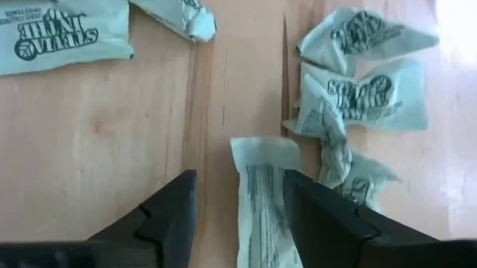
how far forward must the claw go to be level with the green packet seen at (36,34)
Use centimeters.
2.3cm
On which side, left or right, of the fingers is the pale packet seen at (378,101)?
Right
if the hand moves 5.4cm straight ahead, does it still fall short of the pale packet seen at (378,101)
No
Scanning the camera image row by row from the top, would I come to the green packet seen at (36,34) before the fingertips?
Yes
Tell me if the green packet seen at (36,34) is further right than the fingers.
No
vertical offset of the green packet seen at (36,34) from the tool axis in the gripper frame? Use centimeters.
5.4cm up
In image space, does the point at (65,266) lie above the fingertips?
No
